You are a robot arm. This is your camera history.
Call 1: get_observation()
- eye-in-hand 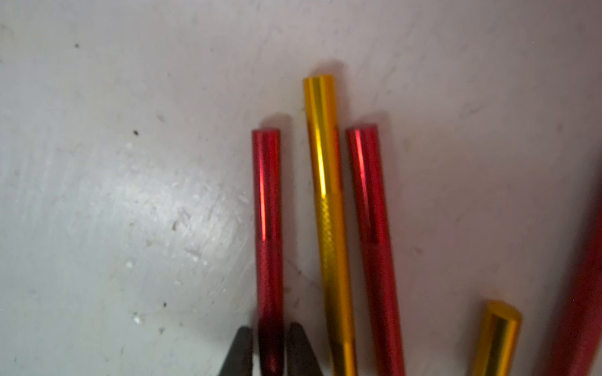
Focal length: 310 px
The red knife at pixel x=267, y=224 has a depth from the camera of 85 millimeters.
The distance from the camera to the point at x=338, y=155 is 79 millimeters.
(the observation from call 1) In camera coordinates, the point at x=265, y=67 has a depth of 79 millimeters.
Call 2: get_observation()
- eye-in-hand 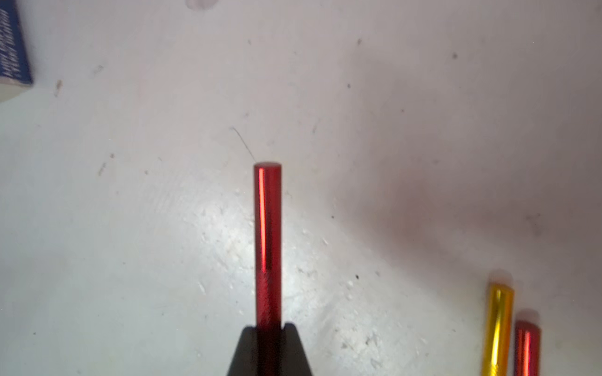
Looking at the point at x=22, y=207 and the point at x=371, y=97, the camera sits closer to the point at x=371, y=97.
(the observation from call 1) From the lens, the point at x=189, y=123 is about 84 millimeters away.
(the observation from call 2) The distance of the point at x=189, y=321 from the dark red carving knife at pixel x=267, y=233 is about 120 millimeters.
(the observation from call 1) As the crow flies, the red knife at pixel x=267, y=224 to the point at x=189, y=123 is 34 millimeters.
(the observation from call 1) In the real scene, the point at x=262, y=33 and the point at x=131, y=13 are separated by 36 millimeters, point to point.
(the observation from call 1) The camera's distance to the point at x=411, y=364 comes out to 101 millimeters.
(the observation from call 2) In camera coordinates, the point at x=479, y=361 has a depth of 139 millimeters.
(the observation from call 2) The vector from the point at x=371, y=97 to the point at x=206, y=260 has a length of 113 millimeters.
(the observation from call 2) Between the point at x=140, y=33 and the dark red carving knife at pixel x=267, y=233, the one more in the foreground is the dark red carving knife at pixel x=267, y=233.
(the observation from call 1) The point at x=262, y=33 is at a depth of 77 millimeters.
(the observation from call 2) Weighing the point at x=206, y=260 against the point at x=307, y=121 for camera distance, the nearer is the point at x=307, y=121.
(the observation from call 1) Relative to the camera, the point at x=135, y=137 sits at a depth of 86 millimeters.
